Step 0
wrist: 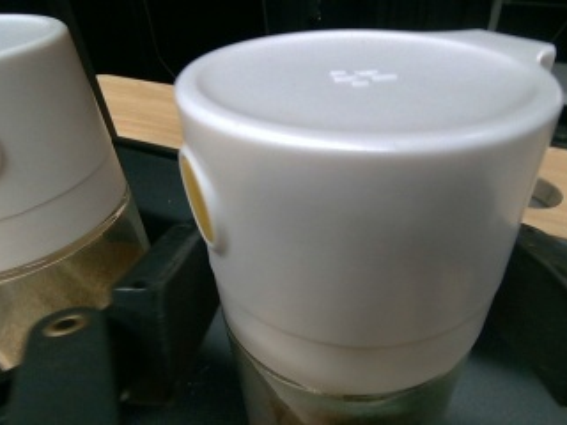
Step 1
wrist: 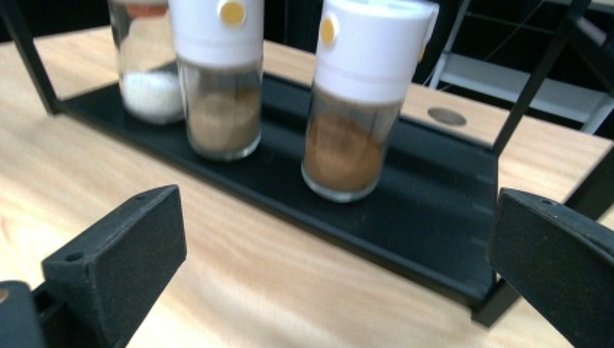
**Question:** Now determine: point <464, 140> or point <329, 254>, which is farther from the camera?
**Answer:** point <464, 140>

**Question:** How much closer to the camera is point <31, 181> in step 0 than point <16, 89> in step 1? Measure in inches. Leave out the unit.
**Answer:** 9.2

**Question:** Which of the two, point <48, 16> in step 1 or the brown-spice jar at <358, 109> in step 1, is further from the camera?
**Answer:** point <48, 16> in step 1

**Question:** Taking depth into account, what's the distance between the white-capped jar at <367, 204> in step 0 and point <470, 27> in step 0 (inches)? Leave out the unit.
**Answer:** 73.3

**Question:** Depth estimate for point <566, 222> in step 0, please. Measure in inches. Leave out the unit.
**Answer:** 9.5

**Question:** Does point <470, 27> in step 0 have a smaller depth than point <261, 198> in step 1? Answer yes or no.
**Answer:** No

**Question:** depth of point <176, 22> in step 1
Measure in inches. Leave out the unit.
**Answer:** 7.6

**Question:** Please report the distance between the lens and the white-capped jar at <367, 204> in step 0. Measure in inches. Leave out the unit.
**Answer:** 1.7

